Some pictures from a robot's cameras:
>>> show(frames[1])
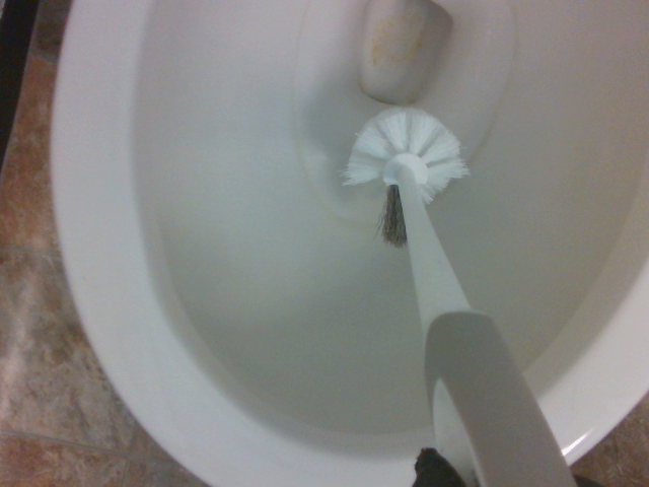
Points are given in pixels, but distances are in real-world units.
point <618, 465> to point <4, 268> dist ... 692 millimeters
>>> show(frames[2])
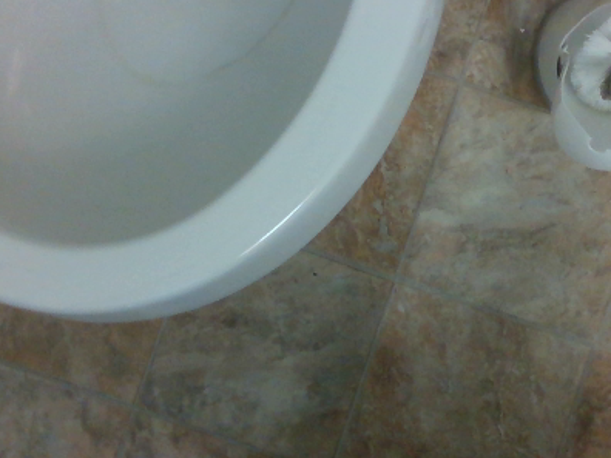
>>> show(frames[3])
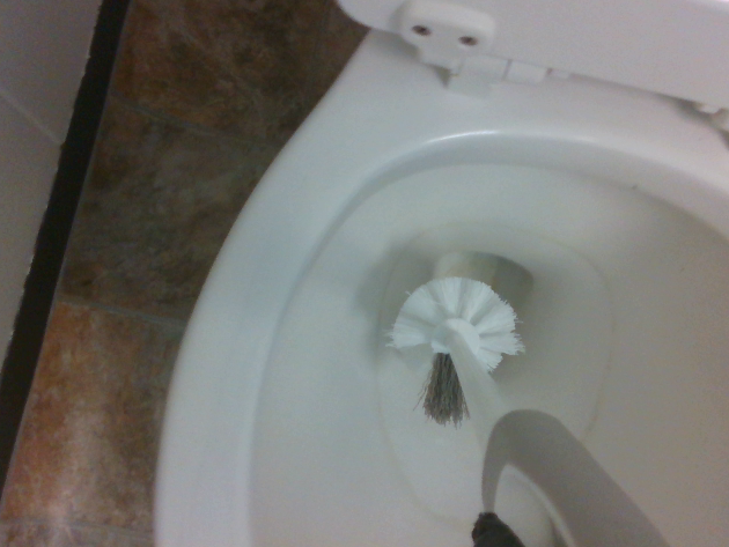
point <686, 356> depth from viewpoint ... 420 millimeters
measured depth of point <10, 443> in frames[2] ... 964 millimeters
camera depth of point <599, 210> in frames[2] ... 911 millimeters
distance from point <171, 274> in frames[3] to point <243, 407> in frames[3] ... 414 millimeters
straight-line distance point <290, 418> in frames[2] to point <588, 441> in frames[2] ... 292 millimeters
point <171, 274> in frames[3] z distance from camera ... 665 millimeters
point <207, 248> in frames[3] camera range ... 672 millimeters
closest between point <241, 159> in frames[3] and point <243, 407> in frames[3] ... Point <243, 407> in frames[3]
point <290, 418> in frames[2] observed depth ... 942 millimeters
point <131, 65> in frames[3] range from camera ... 685 millimeters
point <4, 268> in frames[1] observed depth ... 572 millimeters
